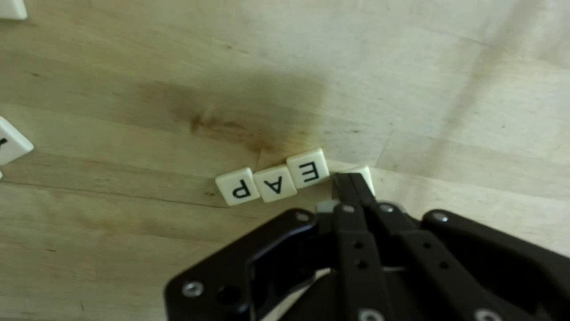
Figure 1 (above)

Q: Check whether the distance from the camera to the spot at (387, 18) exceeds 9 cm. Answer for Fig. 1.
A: Yes
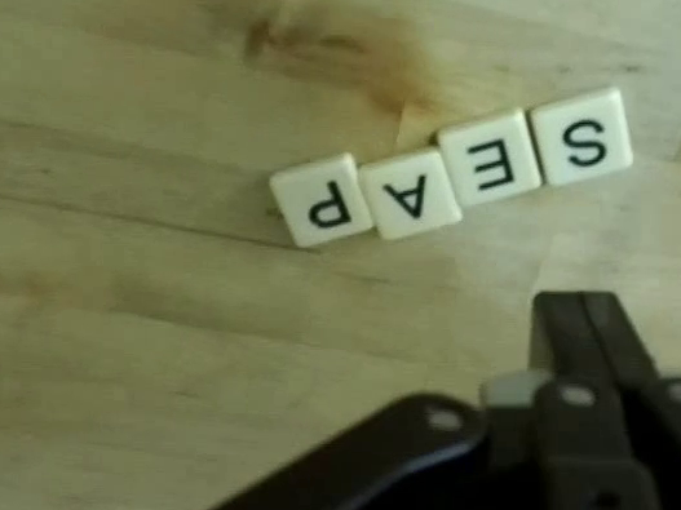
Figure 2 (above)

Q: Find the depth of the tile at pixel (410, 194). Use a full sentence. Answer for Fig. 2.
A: The estimated depth of the tile at pixel (410, 194) from the camera is 20.4 cm.
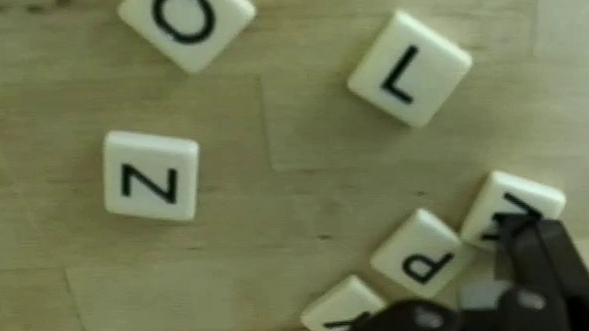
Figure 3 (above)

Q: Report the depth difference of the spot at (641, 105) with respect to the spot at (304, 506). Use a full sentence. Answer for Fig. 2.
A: The depth gap between the spot at (304, 506) and the farther spot at (641, 105) is 9.3 cm.
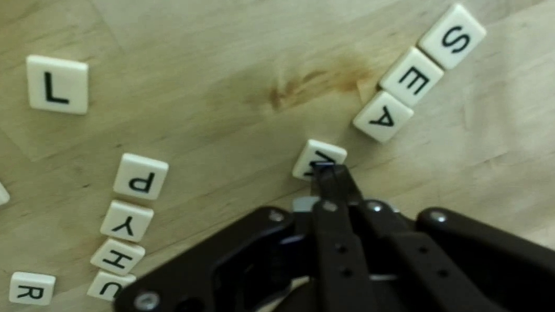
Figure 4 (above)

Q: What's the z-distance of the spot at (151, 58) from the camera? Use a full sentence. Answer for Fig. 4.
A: The spot at (151, 58) has a depth from the camera of 13.3 cm.
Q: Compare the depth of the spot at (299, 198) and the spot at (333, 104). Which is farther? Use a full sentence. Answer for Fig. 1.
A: Checking the spot at (299, 198) against the spot at (333, 104), the farther from the camera turns out to be the spot at (299, 198).
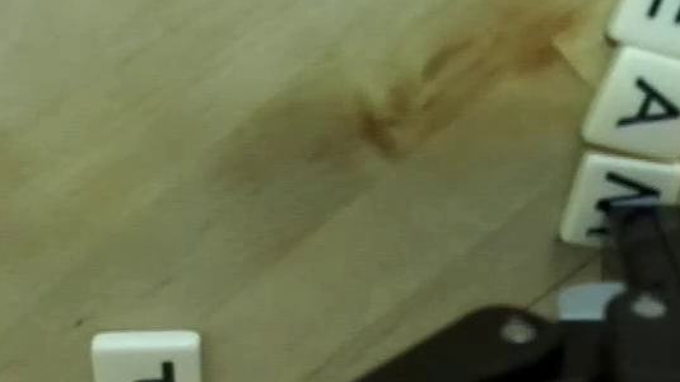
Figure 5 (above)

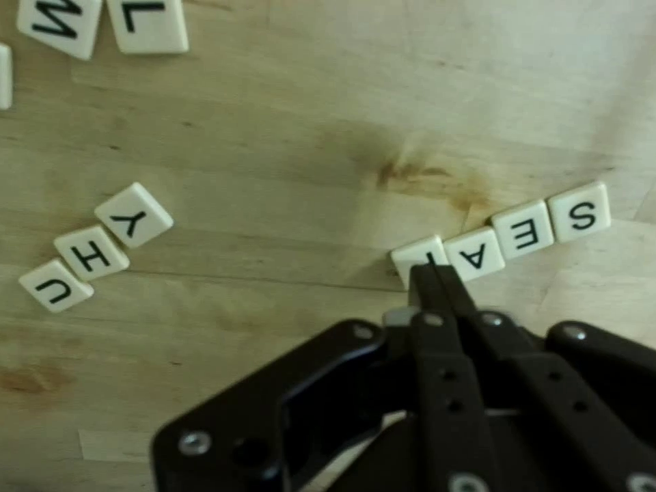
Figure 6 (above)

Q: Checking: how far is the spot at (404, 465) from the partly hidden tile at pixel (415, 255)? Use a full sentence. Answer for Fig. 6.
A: Going straight from the spot at (404, 465) to the partly hidden tile at pixel (415, 255) covers 10.8 cm.
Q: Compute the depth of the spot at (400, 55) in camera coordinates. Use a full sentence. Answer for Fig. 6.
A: The spot at (400, 55) has a depth from the camera of 14.6 cm.
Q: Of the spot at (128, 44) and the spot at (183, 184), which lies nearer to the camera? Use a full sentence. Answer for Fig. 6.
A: When the spot at (128, 44) and the spot at (183, 184) are compared by distance to the camera, the closer is the spot at (128, 44).
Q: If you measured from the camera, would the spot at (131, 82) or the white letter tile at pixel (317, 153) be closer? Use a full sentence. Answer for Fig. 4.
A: Looking at the spot at (131, 82) and the white letter tile at pixel (317, 153), what sits nearer the lens is the spot at (131, 82).
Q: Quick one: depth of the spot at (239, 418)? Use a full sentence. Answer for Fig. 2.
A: The distance from the camera to the spot at (239, 418) is 25.0 cm.
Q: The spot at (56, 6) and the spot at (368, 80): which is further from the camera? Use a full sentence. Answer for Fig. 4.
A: Of the pair the spot at (56, 6) and the spot at (368, 80), the one farther out is the spot at (368, 80).
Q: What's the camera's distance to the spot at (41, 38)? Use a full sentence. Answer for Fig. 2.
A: The camera is separated from the spot at (41, 38) by 19.1 cm.
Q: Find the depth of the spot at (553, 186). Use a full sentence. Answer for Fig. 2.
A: From the lens, the spot at (553, 186) is about 20.8 cm away.
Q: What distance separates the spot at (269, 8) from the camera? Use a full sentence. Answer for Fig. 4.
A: The estimated depth of the spot at (269, 8) from the camera is 13.1 cm.
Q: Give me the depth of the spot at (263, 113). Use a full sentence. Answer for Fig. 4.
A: Seen from the camera, the spot at (263, 113) lies at a depth of 15.4 cm.
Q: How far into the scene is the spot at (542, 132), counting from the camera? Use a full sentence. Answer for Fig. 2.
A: The z-distance from the camera to the spot at (542, 132) is 19.6 cm.
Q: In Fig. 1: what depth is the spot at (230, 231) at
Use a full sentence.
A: The range from the camera to the spot at (230, 231) is 18.9 cm.
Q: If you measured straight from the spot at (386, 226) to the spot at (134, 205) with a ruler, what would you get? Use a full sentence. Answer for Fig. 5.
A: The direct distance between the spot at (386, 226) and the spot at (134, 205) works out to 4.3 cm.
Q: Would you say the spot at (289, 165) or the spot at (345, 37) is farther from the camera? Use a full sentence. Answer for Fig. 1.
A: Between the spot at (289, 165) and the spot at (345, 37), the one lying at greater depth is the spot at (289, 165).
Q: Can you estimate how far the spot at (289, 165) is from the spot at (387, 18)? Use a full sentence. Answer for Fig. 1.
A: As the crow flies, the spot at (387, 18) to the spot at (289, 165) is 7.8 cm.
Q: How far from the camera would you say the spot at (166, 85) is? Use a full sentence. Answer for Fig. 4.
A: The z-distance from the camera to the spot at (166, 85) is 14.0 cm.
